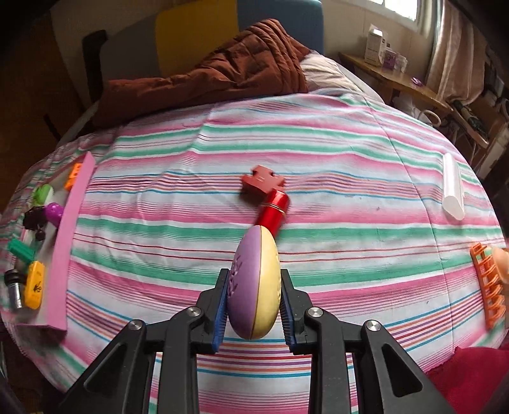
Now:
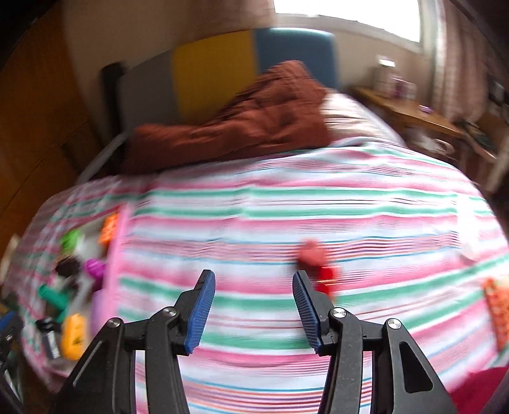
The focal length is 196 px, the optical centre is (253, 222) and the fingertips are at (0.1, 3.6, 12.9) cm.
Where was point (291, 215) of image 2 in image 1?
[247, 148]
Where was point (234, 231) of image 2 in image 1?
[186, 165]
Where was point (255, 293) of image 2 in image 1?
[195, 222]
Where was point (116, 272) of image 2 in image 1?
[73, 214]
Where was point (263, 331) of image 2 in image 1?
[198, 263]
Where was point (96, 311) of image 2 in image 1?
[53, 255]
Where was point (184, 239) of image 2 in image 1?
[137, 176]
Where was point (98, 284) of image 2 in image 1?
[58, 229]
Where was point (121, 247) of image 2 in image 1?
[80, 191]
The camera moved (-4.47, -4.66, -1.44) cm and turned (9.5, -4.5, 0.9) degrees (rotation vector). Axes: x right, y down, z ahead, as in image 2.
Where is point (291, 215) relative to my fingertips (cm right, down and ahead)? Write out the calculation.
Same point in image 1: (247, 148)
Lens distortion: too large to triangulate
Estimated depth ≈ 27.9 cm
Right of the camera = (x − centre x) × depth / focal length = (291 − 253) × 27.9 / 196 = 5.4 cm
Down from the camera = (y − centre y) × depth / focal length = (215 − 222) × 27.9 / 196 = -1.0 cm
Offset = (right, down, depth) − fingertips = (5.4, -1.0, 27.9) − (0.1, 3.6, 12.9) = (5.3, -4.6, 15.0) cm
Between the fingers? no
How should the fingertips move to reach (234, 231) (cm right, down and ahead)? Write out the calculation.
Same point in image 1: (186, 165)
Lens distortion: too large to triangulate
Estimated depth ≈ 26.8 cm
Right of the camera = (x − centre x) × depth / focal length = (234 − 253) × 26.8 / 196 = -2.6 cm
Down from the camera = (y − centre y) × depth / focal length = (231 − 222) × 26.8 / 196 = 1.2 cm
Offset = (right, down, depth) − fingertips = (-2.6, 1.2, 26.8) − (0.1, 3.6, 12.9) = (-2.7, -2.4, 13.9) cm
Between the fingers? no
